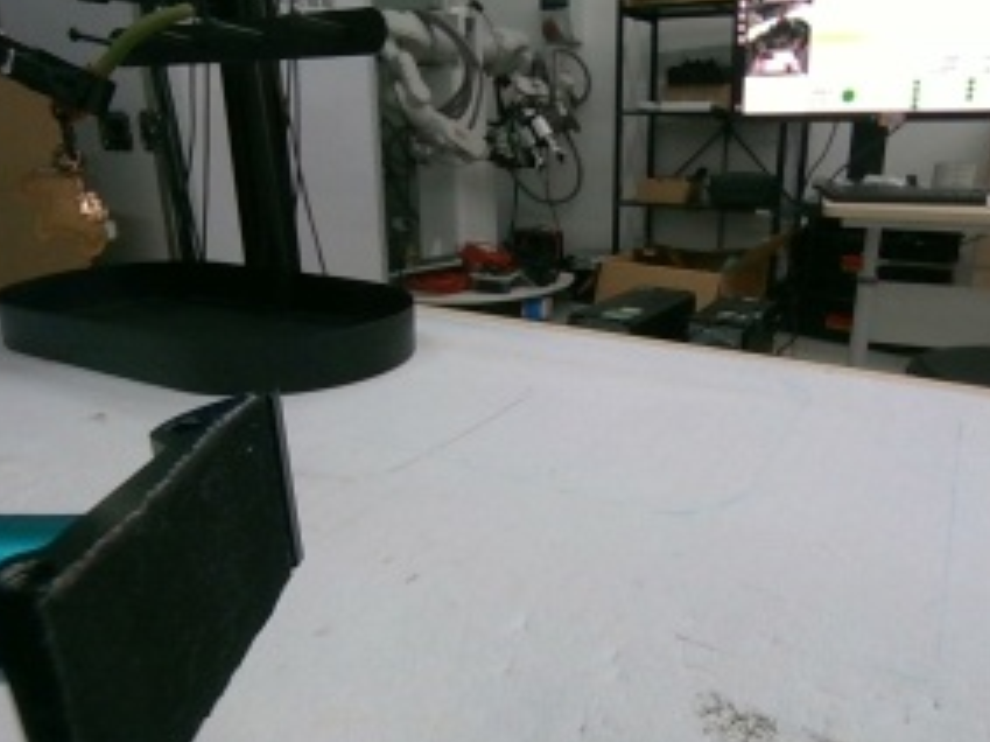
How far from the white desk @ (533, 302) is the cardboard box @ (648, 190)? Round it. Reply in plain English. They're about 0.68 metres apart.
